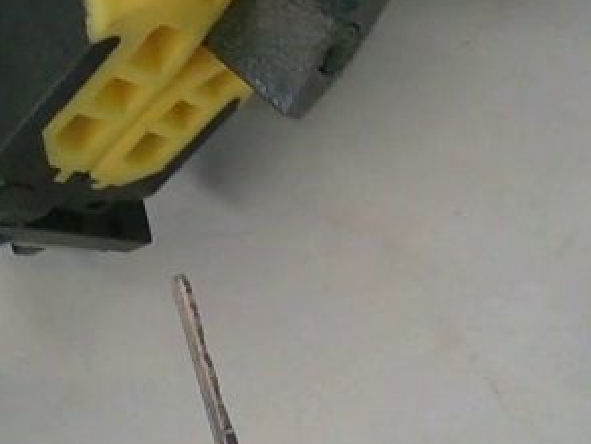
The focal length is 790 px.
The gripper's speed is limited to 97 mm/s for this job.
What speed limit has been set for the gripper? The gripper's speed limit is 97 mm/s.
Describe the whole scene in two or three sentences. A gripper with yellow, hollow-celled pads and dark parts reaches in from the upper left, next to a dark grey, angular object at the top. A thin metallic strip with an uneven edge rises from the bottom of the view. Behind them is a pale, mostly bare surface.
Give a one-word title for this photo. Gripper
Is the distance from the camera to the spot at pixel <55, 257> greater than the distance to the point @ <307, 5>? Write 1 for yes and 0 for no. 1
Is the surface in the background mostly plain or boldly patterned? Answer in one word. Plain
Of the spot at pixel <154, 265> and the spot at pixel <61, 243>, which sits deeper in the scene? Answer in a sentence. The spot at pixel <154, 265> is further away.
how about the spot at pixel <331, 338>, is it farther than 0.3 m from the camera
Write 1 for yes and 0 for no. 0
